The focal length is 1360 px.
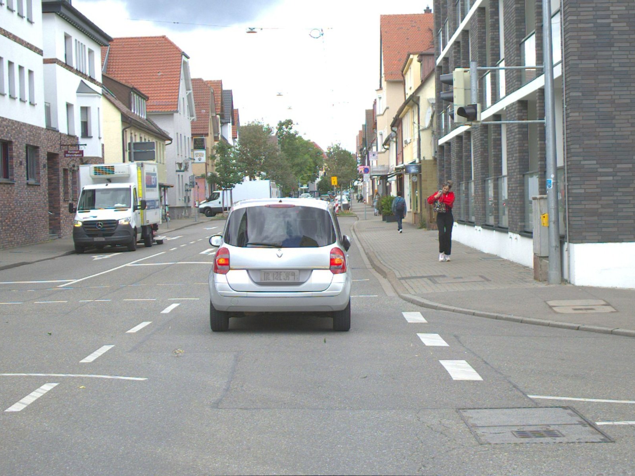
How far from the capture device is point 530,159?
2738cm

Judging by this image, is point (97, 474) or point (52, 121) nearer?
point (97, 474)

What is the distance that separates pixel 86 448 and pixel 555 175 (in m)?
17.2

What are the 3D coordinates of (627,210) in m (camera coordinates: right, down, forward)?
(4.76, -0.42, 20.88)

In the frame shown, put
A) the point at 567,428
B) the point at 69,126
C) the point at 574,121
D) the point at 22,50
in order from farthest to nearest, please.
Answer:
the point at 69,126 → the point at 22,50 → the point at 574,121 → the point at 567,428

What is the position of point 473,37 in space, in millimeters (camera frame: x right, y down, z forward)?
(4684, -6001, 40865)

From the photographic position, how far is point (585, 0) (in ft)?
68.4

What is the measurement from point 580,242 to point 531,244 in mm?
6294

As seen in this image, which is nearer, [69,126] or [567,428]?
[567,428]

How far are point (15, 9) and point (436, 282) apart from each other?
86.8ft

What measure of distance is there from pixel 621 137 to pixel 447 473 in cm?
1412

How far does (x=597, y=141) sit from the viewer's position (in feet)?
68.7

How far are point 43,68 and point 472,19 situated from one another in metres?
17.8

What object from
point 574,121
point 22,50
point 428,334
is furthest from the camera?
point 22,50

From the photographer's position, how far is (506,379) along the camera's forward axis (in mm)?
11391

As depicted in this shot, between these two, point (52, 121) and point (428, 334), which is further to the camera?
point (52, 121)

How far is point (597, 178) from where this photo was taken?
20.9m

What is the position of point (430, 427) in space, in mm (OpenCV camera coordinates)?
(753, 1258, 9118)

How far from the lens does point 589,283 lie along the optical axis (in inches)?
825

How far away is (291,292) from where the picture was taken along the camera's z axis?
14940 millimetres

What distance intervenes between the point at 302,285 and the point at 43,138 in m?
35.9

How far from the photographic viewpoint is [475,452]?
8184 millimetres

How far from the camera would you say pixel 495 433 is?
8845 millimetres
